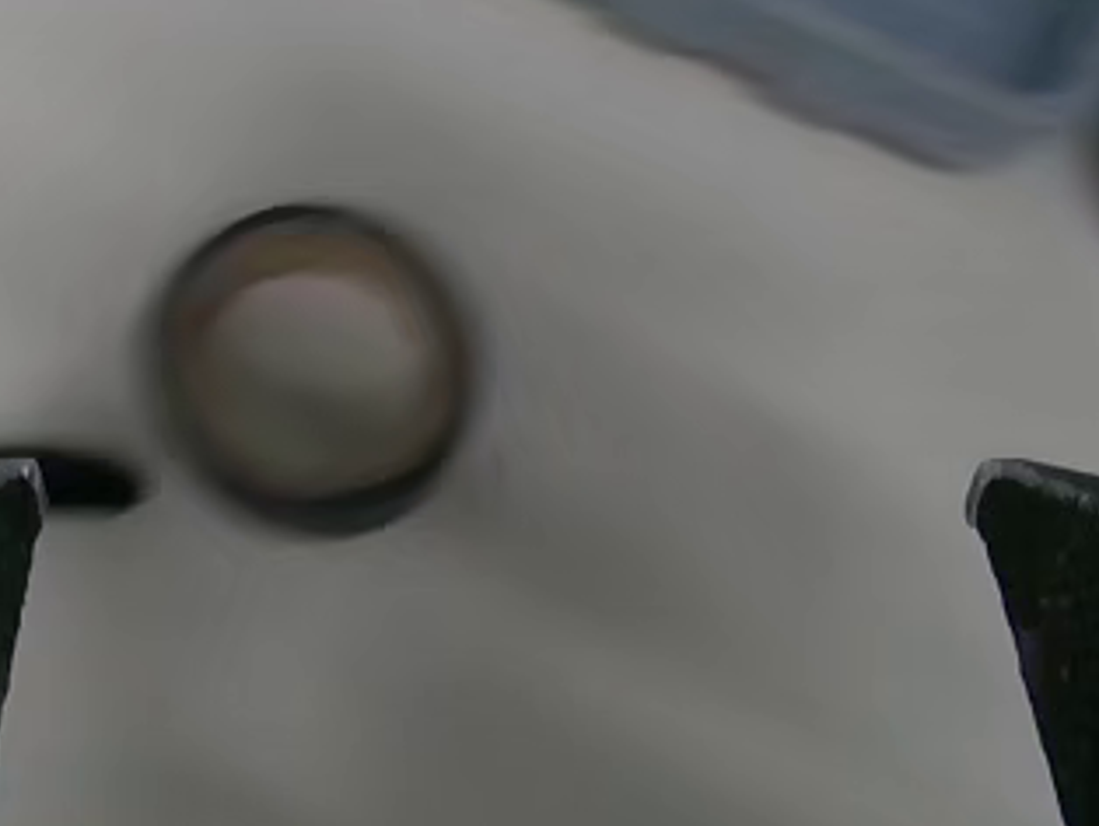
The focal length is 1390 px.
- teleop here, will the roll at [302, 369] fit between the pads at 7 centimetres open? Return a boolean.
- true
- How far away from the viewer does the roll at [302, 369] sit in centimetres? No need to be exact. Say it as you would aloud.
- seventeen centimetres
